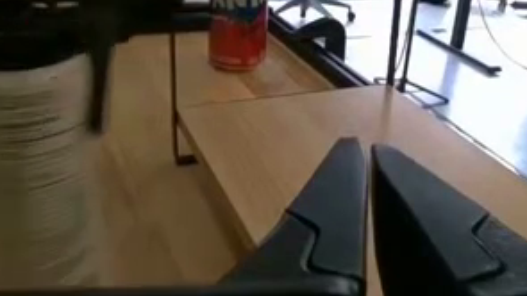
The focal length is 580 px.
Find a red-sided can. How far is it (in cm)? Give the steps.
Location: (236, 52)
Endpoints: (211, 13), (267, 13)
Apparent size = 267 - 211 = 56 px
Physical size: about 6.0 cm
Distance from the camera = focal length * physical size / apparent size = 580 * 6.0 / 56 = 62.1 cm
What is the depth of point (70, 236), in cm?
26.9
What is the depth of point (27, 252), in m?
0.258
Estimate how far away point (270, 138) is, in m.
0.421
